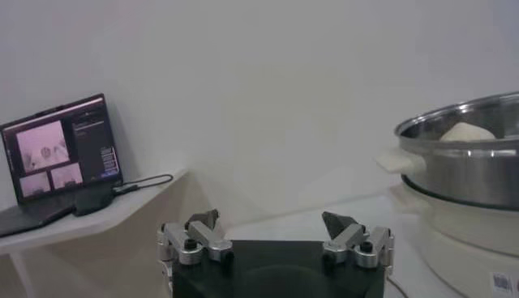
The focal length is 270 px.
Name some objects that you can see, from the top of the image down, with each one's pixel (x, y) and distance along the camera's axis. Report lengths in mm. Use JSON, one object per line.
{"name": "black laptop", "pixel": [57, 156], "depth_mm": 764}
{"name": "metal steamer pot", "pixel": [480, 173], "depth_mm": 278}
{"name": "black electronic device", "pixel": [100, 197], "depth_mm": 534}
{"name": "white electric cooker", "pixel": [474, 250], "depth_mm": 313}

